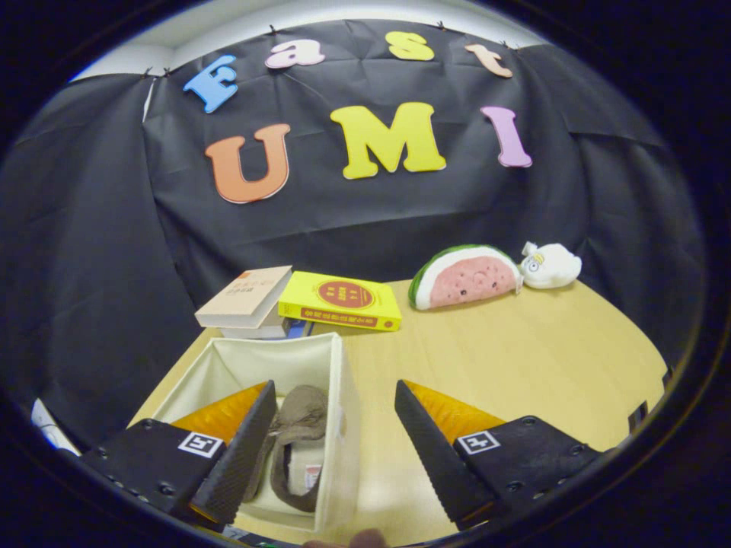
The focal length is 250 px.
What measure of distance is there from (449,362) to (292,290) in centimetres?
37.5

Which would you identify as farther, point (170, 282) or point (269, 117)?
point (170, 282)

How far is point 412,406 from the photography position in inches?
4.40

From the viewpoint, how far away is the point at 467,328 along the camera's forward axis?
20.02 inches

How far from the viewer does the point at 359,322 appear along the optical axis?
515 millimetres

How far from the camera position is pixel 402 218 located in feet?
2.678

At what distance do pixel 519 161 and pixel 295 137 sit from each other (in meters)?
0.848

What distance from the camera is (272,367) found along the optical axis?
29.2cm

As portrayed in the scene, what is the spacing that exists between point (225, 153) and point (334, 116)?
415 millimetres

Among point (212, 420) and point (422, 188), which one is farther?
point (422, 188)

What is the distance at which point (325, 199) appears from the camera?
0.779 meters

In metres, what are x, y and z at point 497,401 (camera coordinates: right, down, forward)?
(0.213, 0.224, 0.290)

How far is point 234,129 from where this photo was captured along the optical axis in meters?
0.639

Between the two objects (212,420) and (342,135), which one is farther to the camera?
(342,135)

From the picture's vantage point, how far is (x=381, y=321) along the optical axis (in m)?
0.522

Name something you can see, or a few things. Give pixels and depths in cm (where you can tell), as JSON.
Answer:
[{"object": "watermelon plush", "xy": [464, 275], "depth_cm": 55.8}, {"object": "white plush toy", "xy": [552, 263]}, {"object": "storage box", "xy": [335, 380], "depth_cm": 21.1}, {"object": "yellow book", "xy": [341, 301], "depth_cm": 53.3}, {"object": "table", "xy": [533, 358], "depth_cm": 36.0}]

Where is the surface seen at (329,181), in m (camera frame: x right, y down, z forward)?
(-0.114, -0.354, 0.757)

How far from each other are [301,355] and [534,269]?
2.147 feet
